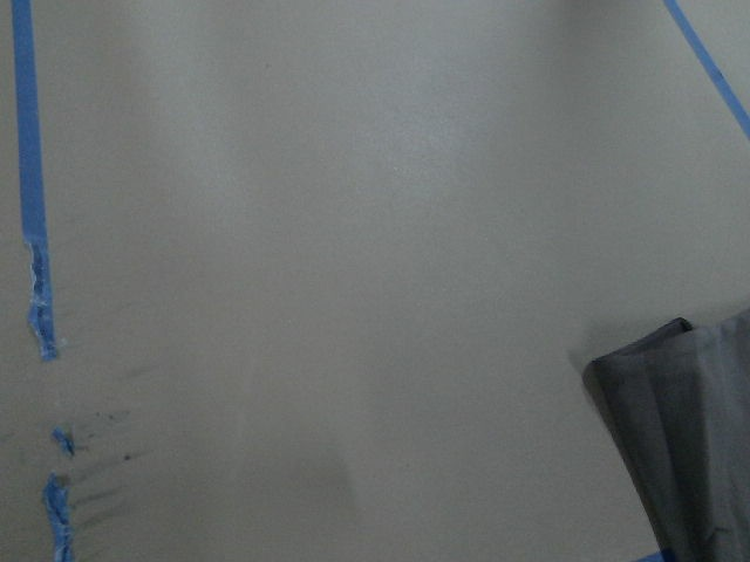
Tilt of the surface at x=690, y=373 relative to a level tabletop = 2°
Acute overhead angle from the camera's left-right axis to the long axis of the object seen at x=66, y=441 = 49°
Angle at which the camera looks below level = 66°
